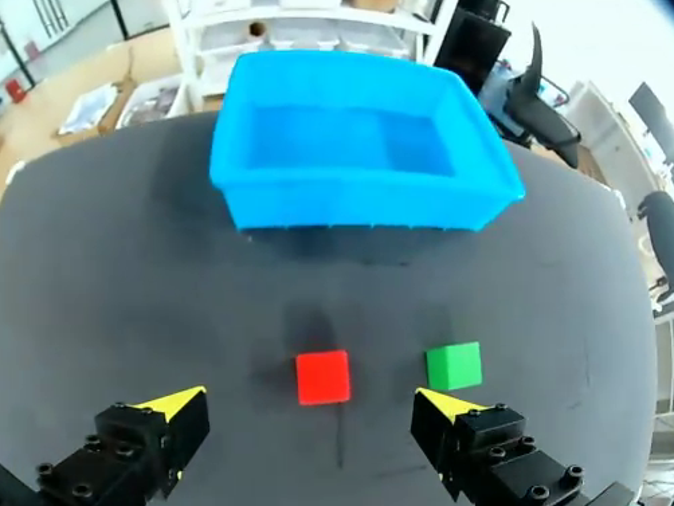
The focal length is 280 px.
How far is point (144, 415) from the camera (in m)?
0.069
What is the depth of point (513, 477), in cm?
3.8
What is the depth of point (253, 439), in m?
0.173
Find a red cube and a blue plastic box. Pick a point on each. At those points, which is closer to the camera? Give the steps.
Red cube: pixel (322, 372), depth ≈ 16.2 cm
Blue plastic box: pixel (332, 137), depth ≈ 24.8 cm
Comparison: 16.2 < 24.8
Closer: red cube
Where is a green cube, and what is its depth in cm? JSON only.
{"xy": [454, 363], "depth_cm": 16.9}
